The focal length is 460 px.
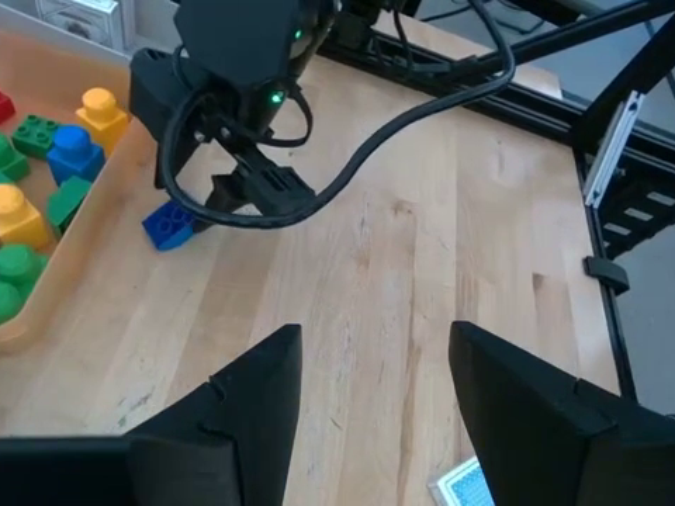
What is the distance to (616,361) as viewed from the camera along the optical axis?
0.477 meters

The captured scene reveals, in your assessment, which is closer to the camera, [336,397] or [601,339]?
[336,397]

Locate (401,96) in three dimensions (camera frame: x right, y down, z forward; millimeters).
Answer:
(85, -208, 608)

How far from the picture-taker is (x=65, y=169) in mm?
370

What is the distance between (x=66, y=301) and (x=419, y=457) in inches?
11.99

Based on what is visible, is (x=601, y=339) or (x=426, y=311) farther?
(x=601, y=339)

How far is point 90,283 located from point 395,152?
356 millimetres

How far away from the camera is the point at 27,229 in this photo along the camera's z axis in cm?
33.5

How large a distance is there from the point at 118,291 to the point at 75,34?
0.811 feet

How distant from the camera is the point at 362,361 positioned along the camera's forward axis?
0.394m

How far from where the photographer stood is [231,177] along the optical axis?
0.345 meters

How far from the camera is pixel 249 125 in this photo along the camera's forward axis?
1.057ft

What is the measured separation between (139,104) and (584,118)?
590 millimetres

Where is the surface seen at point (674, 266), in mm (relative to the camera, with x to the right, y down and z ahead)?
(1453, 58, 1967)

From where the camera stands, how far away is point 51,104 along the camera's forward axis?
43.0cm

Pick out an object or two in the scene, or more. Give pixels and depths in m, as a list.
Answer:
- orange bin (56, 267): 0.310 m

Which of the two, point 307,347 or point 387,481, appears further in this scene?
point 307,347

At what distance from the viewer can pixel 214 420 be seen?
2.42 inches
